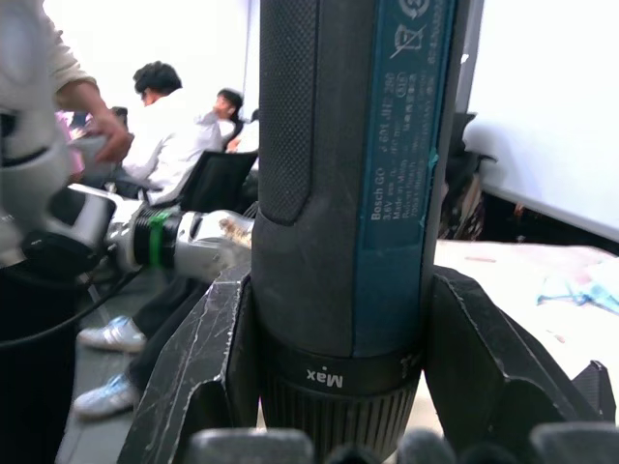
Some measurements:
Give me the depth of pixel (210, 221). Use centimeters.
From where the picture was taken, pixel (210, 221) is about 34.9cm away.
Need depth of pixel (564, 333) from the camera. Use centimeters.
The depth of pixel (564, 333) is 47.3cm.
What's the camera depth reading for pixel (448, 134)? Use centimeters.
Seen from the camera, pixel (448, 134) lies at a depth of 6.7cm.
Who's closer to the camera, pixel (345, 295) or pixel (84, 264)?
Weighing pixel (345, 295) against pixel (84, 264) for camera distance, the nearer is pixel (345, 295).
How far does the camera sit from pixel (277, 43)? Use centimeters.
The range from the camera to pixel (277, 43) is 6.2cm.
